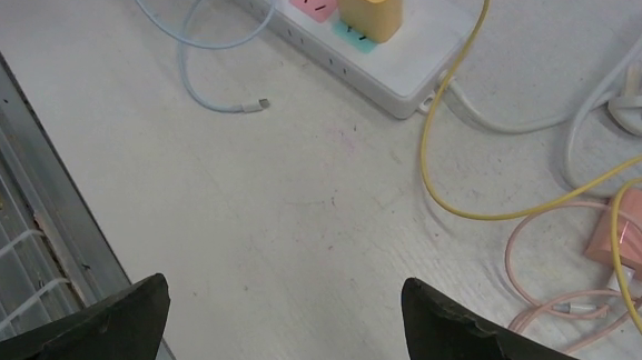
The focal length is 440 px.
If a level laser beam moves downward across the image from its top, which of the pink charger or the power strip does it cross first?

the power strip

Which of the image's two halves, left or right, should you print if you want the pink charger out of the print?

left

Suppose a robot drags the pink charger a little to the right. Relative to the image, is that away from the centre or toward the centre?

away from the centre

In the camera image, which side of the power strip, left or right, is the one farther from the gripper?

right

